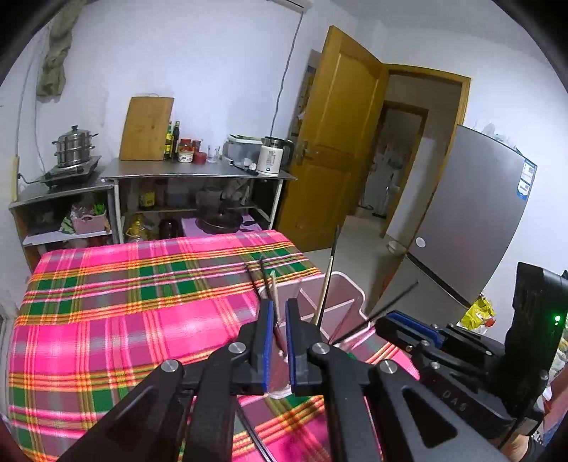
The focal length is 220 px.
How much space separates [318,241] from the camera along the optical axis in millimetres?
2087

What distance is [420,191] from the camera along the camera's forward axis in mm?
2397

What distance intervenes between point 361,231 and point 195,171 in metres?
2.447

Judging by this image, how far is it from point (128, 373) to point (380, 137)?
152.67 inches

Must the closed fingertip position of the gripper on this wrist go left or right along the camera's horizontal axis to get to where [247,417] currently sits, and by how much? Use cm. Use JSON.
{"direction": "left", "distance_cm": 4.6}

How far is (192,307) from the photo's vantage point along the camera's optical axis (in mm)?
368

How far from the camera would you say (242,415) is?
0.227 meters

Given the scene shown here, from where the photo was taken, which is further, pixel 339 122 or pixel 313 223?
pixel 313 223

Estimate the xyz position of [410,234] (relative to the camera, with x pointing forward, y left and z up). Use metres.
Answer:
(2.631, -1.766, 0.192)

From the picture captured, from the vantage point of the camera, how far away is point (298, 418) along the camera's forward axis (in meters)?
0.240

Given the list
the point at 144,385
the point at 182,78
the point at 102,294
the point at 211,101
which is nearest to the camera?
the point at 144,385

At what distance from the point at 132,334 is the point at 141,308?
0.059m

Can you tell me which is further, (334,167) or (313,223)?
(313,223)

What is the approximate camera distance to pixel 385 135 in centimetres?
298.9

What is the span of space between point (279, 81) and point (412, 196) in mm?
2216

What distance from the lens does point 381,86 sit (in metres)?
1.403

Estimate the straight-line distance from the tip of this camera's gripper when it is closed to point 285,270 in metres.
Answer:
0.414

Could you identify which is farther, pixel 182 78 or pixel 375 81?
pixel 375 81

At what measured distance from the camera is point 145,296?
353mm

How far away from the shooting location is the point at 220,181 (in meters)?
1.498

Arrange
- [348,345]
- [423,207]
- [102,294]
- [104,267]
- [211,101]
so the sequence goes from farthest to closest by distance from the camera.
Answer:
[423,207] > [211,101] > [104,267] > [102,294] > [348,345]

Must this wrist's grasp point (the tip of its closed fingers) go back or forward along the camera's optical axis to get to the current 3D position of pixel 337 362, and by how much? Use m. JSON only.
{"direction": "back", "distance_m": 0.064}

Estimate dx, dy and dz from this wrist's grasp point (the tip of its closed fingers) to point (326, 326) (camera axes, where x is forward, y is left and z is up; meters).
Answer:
(0.174, -0.066, -0.080)

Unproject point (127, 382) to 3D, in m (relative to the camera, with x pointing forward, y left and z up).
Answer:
(0.208, 0.221, -0.192)

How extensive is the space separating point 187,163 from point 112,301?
1.158 metres

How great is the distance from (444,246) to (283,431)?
107.4 cm

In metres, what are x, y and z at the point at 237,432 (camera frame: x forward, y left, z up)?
(0.205, 0.058, -0.239)
